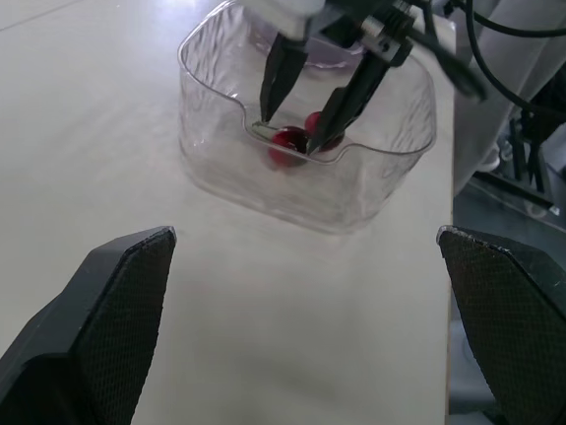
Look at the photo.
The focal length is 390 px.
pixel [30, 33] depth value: 12.3 inches.
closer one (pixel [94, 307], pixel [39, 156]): Pixel [94, 307].
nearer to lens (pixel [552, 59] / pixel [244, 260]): Pixel [244, 260].
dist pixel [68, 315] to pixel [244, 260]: 6.4 inches.
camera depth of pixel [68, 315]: 2.3 inches.
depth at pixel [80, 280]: 2.6 inches.
